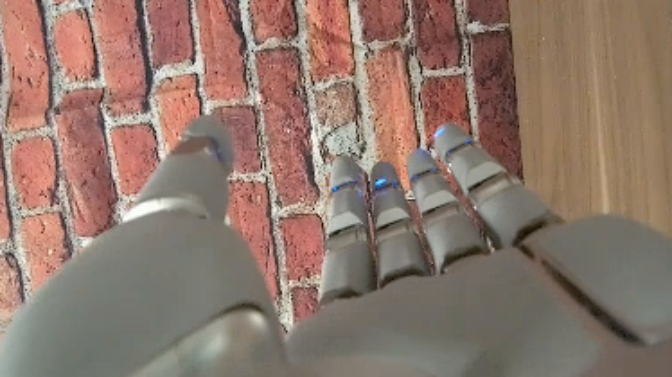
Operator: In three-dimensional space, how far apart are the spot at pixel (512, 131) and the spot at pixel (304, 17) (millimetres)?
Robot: 305 millimetres
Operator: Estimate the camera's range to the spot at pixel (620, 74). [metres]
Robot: 0.302 metres
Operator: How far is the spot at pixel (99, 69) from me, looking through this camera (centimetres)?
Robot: 54.0 centimetres
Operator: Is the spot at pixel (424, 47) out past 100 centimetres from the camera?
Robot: Nope
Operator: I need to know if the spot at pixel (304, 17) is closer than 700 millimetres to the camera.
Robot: Yep
